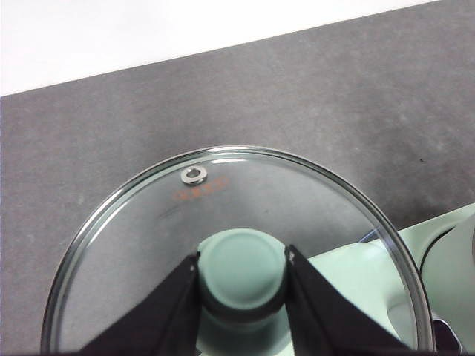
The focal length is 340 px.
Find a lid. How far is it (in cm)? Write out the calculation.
Position in the image: (271, 194)
Edges: (68, 250), (404, 247)
Apparent span = √((404 − 68)² + (250 − 247)²) = 336 px
Actual span ≈ 15.1 cm
Distance from the camera = focal length × actual span ÷ apparent span = 340 × 15.1 ÷ 336 = 15.3 cm
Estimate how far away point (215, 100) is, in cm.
49.1
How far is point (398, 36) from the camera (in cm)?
57.7
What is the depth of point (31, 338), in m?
0.327
